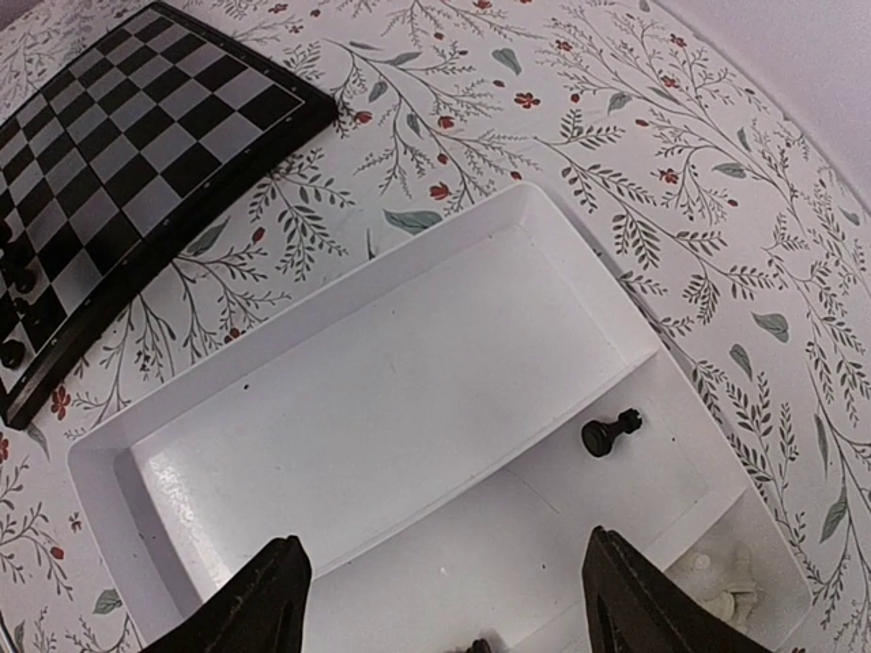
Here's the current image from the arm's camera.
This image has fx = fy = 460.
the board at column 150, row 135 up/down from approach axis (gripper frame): Up 9.4cm.
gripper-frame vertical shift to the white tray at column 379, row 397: Down 3.5cm.
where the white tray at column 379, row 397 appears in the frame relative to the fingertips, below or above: Above.
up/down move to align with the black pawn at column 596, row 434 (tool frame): Down 4.4cm.
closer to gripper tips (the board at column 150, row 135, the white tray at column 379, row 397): The white tray.
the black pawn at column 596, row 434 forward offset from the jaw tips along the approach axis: 9.6cm.
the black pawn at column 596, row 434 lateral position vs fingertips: Right 7.2cm.
